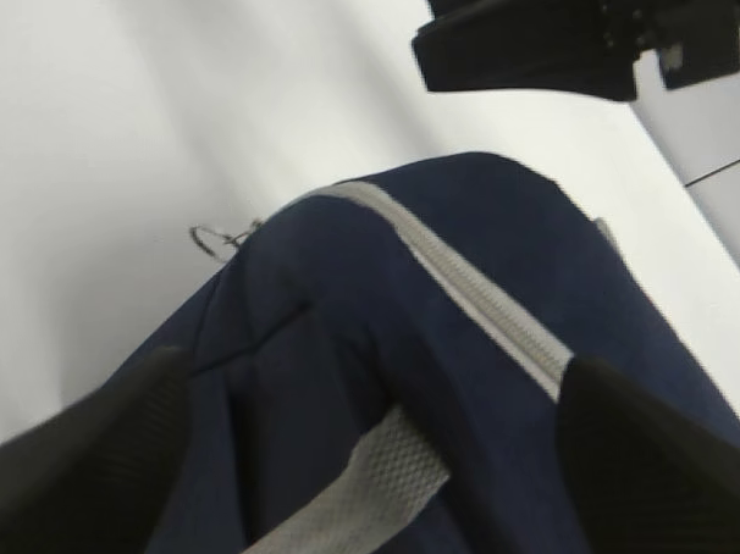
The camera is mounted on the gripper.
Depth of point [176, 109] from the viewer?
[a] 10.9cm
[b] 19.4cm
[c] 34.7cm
c
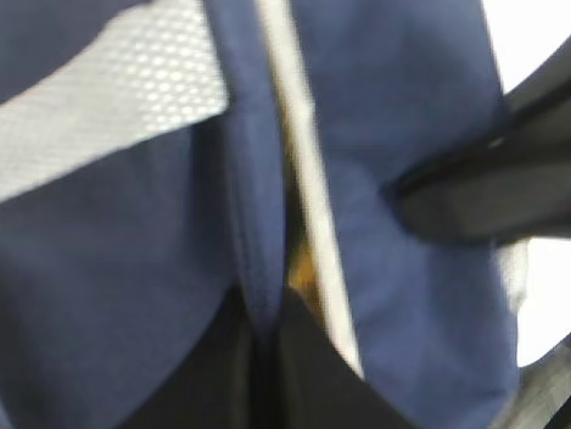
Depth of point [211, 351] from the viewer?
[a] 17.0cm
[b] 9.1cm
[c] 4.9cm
b
